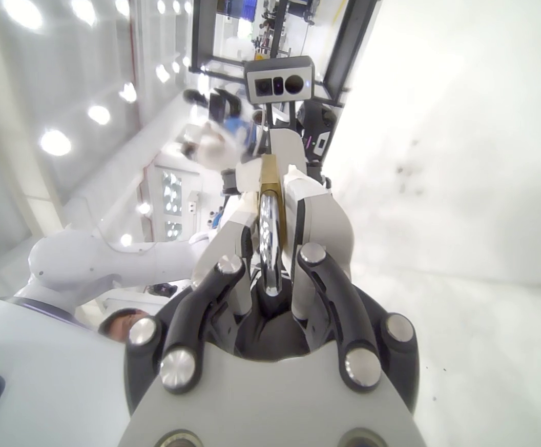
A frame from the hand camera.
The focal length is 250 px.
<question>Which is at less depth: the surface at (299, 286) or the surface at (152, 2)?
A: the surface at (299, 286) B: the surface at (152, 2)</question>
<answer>A</answer>
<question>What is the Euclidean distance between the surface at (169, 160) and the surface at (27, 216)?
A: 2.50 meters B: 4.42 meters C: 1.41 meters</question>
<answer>A</answer>
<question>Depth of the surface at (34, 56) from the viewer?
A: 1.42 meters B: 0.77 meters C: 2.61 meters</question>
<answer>C</answer>
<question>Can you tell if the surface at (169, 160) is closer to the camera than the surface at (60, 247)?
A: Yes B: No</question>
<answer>B</answer>
